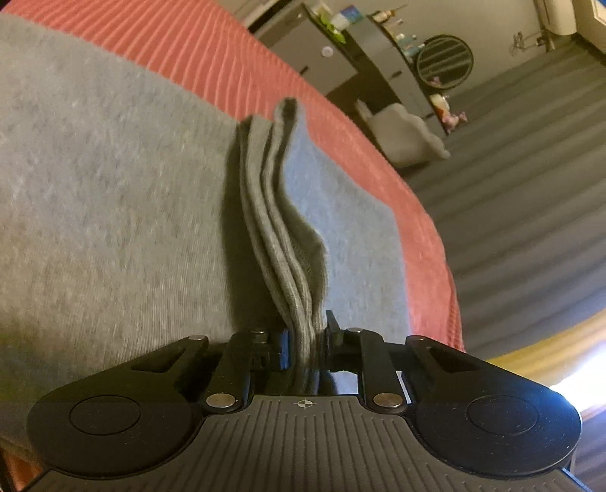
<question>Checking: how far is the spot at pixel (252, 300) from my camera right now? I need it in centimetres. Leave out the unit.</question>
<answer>15.5</answer>
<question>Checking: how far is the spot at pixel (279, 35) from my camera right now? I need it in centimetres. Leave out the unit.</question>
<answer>113.9</answer>
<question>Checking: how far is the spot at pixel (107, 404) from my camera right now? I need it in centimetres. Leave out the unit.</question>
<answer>5.2</answer>
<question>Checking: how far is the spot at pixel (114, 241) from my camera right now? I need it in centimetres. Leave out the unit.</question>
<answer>10.9</answer>
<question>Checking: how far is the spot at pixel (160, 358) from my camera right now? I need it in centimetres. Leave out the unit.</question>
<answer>7.9</answer>
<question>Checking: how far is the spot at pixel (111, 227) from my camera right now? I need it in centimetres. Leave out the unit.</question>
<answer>10.9</answer>
